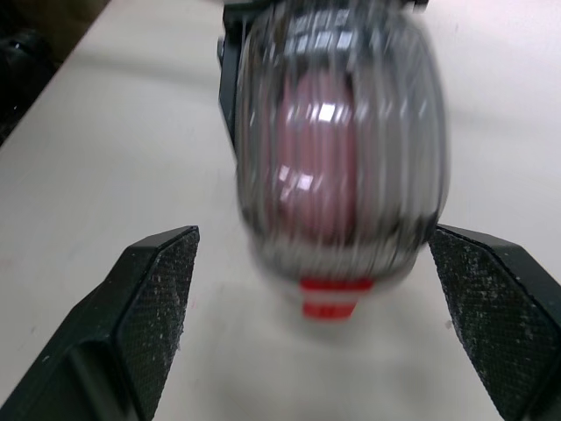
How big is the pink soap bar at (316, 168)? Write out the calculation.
True size: about 4.2 cm
Edge pixels: (316, 74), (316, 240)
Size in the image = 240 - 74 = 166 px
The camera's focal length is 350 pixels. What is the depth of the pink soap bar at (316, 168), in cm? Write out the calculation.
Depth = focal length * true size / size in the image = 350 * 4.2 / 166 = 8.9 cm
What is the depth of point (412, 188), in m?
0.085
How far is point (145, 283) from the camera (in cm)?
6.5
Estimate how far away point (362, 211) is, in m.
0.082
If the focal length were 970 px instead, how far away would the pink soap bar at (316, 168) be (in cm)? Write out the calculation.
Depth = focal length * true size / size in the image = 970 * 4.2 / 166 = 24.5 cm
